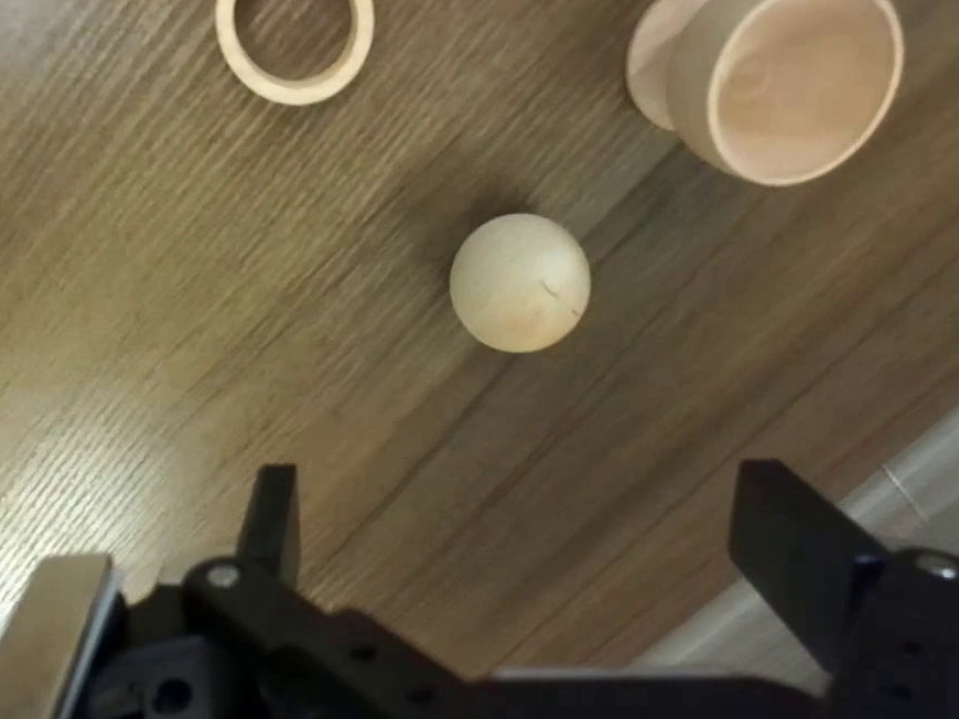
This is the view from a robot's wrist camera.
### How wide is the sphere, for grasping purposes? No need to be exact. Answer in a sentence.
For the sphere, the width is 40 mm.

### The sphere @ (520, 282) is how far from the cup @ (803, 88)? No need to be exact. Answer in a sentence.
Between the cup and the sphere, the distance is 83 mm.

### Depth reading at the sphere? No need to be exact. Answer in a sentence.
The photo places the sphere at a depth of 228 mm.

